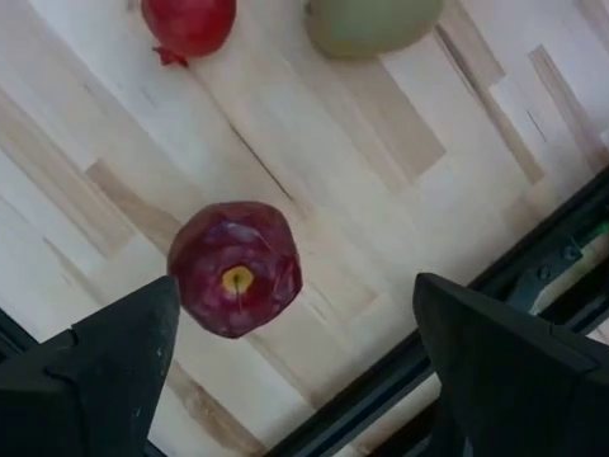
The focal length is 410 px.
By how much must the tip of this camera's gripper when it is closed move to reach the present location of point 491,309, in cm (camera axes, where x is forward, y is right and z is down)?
(-2.3, 3.7, -0.1)

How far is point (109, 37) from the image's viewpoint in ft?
0.724

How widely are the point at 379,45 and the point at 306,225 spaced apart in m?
0.111

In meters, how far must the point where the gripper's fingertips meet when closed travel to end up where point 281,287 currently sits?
0.081

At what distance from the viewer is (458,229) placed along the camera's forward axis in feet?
0.926

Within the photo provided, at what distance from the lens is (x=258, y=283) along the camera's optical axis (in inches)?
7.30

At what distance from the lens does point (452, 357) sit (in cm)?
9.3

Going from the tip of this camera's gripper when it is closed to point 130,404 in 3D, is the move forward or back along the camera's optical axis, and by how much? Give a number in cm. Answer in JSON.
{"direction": "back", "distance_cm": 3.6}

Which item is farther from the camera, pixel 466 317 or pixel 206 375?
pixel 206 375

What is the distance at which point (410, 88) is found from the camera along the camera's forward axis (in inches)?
10.14

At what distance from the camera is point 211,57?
0.233m

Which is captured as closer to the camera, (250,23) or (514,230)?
(250,23)

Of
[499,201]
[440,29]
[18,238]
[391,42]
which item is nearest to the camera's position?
[391,42]

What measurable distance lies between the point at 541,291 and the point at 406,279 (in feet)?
0.265

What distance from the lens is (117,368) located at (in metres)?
0.069

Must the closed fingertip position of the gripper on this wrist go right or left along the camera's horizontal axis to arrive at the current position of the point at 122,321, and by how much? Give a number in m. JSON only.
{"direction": "left", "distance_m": 0.035}

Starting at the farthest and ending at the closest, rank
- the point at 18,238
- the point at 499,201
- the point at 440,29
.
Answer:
the point at 499,201 > the point at 440,29 > the point at 18,238

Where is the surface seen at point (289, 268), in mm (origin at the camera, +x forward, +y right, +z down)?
(192, -7, 18)

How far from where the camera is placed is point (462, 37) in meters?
0.257

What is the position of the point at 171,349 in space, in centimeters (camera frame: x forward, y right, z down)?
(9.8, -3.2, 2.9)

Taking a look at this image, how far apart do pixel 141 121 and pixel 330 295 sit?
0.526ft

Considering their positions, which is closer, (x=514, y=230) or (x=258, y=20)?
(x=258, y=20)

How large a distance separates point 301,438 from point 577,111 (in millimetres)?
283

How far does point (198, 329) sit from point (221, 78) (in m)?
0.157

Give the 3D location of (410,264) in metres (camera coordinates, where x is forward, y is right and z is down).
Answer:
(0.281, 0.069, 0.024)

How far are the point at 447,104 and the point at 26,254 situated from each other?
10.81 inches

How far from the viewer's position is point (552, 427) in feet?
0.222
